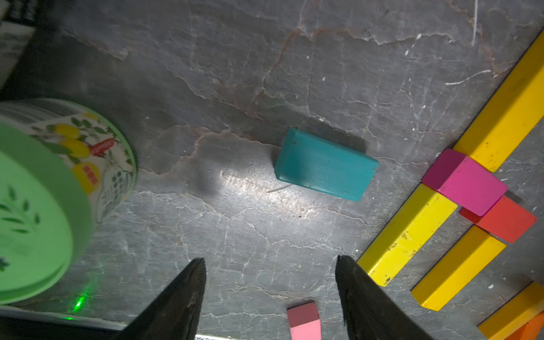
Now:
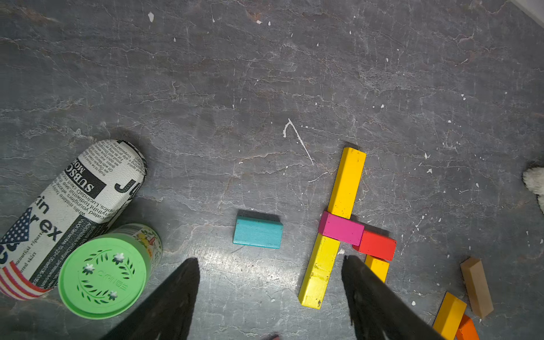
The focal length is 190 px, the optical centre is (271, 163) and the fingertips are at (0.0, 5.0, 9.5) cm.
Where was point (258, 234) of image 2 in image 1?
[329, 171]
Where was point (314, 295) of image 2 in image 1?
[385, 271]
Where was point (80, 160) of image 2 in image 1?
out of view
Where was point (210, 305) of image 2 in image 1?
[224, 259]
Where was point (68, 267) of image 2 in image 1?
out of view
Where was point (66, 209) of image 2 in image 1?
out of view
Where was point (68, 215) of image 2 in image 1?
out of view
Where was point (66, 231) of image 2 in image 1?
out of view
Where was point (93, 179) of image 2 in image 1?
out of view
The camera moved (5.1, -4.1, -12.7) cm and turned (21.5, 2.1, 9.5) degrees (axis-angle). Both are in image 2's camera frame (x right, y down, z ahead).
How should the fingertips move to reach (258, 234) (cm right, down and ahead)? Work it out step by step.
Same point in image 1: (329, 171)
Lens distortion: small
Corrected for the turn = (329, 171) rotated by (-21.5, -2.1, -9.5) degrees = (333, 236)
Disparity in x = 333 − 258 = 75 px
Pixels from centre = 333 − 271 = 62 px
Depth = (focal length × move right − pixels from centre × move ahead) / disparity = (190 × 5.1 − 62 × (-12.7)) / 75 = (969 − (-787.4)) / 75 = 1756.4 / 75 = 23.4 cm
Right of the camera ≈ -1.6 cm
Down from the camera ≈ 8.3 cm
From the fingertips = (right, down, depth) − fingertips = (-1.6, 8.3, 23.4) − (0.0, 5.0, 9.5) = (-1.6, 3.3, 13.9) cm
Is that point where the fingertips would close? no
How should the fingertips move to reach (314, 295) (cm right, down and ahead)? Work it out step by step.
Same point in image 1: (385, 271)
Lens distortion: small
Corrected for the turn = (385, 271) rotated by (-21.5, -2.1, -9.5) degrees = (441, 361)
Disparity in x = 441 − 314 = 127 px
Pixels from centre = 441 − 271 = 170 px
Depth = (focal length × move right − pixels from centre × move ahead) / disparity = (190 × 5.1 − 170 × (-12.7)) / 127 = (969 − (-2159)) / 127 = 3128 / 127 = 24.6 cm
Right of the camera ≈ 5.6 cm
Down from the camera ≈ 16.1 cm
From the fingertips = (right, down, depth) − fingertips = (5.6, 16.1, 24.6) − (0.0, 5.0, 9.5) = (5.6, 11.1, 15.1) cm
Is that point where the fingertips would close? no
